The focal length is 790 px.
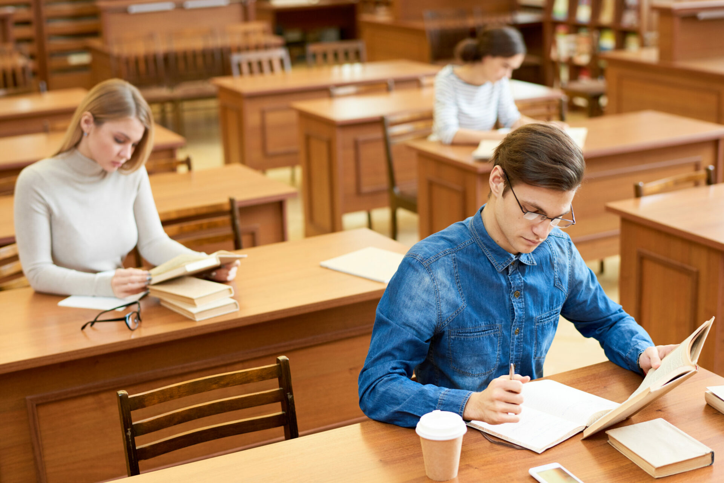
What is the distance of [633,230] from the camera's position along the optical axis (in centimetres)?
295

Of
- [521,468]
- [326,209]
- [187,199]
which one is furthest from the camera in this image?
[326,209]

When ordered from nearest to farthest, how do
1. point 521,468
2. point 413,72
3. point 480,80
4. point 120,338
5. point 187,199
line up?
point 521,468
point 120,338
point 187,199
point 480,80
point 413,72

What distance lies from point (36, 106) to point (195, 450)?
12.7 ft

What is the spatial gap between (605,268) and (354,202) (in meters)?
1.53

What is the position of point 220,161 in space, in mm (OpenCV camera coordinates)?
(-1252, -714, 7004)

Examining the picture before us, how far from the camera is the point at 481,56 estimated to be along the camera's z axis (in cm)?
398

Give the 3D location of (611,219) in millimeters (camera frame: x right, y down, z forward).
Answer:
(1272, -111, 4027)

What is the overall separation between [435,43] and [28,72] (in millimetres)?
4182

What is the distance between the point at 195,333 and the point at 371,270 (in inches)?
23.9

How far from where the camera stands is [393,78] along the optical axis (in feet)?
19.5

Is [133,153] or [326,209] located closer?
[133,153]

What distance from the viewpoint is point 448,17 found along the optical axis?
362 inches

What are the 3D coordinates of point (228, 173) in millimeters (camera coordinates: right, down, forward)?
(-641, -328, 3789)

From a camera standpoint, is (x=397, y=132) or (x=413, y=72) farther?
(x=413, y=72)

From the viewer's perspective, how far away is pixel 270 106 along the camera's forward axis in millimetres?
5699

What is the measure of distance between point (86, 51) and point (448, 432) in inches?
355

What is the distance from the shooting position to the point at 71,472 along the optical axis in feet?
7.12

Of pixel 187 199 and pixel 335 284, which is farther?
pixel 187 199

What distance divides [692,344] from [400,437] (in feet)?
1.92

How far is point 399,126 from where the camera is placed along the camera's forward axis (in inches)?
171

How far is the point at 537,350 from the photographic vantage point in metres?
1.72

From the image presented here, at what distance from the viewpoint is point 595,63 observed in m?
7.71
